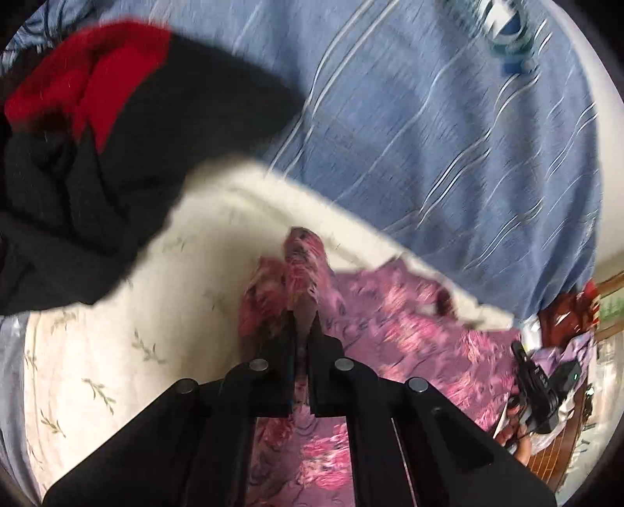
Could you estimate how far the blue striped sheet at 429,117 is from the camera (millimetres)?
Around 148 mm
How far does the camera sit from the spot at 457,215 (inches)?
Around 9.0 in
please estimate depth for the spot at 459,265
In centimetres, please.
Around 29.5 cm
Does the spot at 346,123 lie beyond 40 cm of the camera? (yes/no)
No
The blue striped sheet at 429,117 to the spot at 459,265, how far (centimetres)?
Around 23.0 cm
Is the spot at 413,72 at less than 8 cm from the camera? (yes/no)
No
